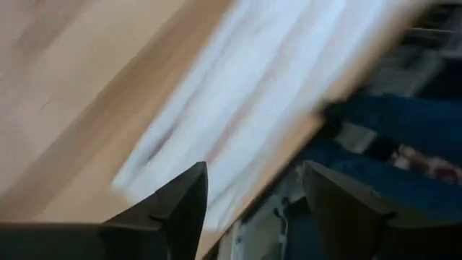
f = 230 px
> Tell me whether the jaws would still fall short of the towel at (x=245, y=94) once pushed 0.05 metres along their axis.
a: Yes b: No
a
> Before grasping, in my camera's picture, do I need to go up or down to point straight at the towel at (x=245, y=94)?
a: up b: down
a
